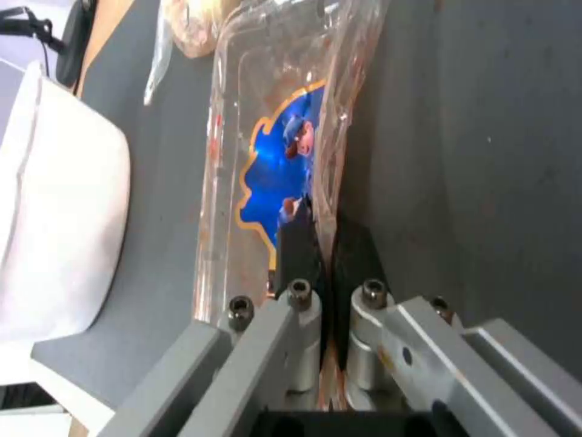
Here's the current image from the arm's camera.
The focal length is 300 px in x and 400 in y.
[INFO] camera-to-surface at <558, 207> distance: 3.7 inches
[INFO] spatial distance the surface at <558, 207> to the surface at <478, 77>: 1.8 inches
[INFO] the surface at <478, 77> compared to the surface at <439, 340>, nearer: the surface at <439, 340>
[INFO] camera depth of the surface at <504, 210>: 4.0 inches
[INFO] range to the surface at <479, 269>: 4.1 inches
[INFO] the surface at <36, 22> depth from viewpoint: 24.5 inches
[INFO] the surface at <17, 269> camera distance: 9.2 inches
